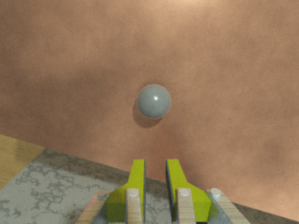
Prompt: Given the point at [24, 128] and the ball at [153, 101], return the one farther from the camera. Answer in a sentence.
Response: Measured from the camera, the farther of the point at [24, 128] and the ball at [153, 101] is the point at [24, 128].

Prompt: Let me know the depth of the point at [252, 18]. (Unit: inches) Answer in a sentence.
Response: The camera is separated from the point at [252, 18] by 14.3 inches.

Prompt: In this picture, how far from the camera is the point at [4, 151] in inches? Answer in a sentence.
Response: The point at [4, 151] has a depth from the camera of 45.1 inches.

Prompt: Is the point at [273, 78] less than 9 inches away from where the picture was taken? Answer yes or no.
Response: No

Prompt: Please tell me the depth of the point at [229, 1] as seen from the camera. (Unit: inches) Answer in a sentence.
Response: From the look of it, the point at [229, 1] is 14.0 inches from the camera.

